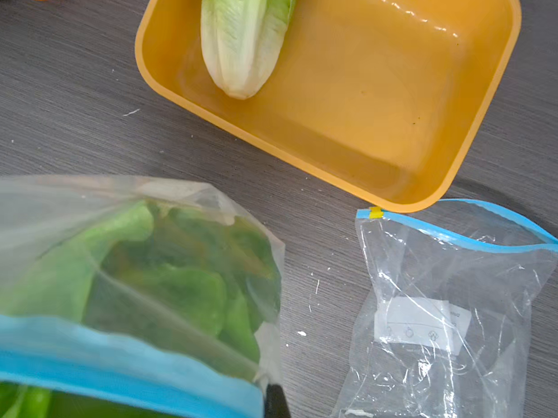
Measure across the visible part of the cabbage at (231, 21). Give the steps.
True size ≈ 8.6 cm
Edge pixels: (201, 18), (287, 27)
Size in pixels = sqrt((287 - 201)^2 + (27 - 18)^2) = 86 px
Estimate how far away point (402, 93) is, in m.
0.36
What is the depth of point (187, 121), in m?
0.38
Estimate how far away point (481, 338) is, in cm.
33.8
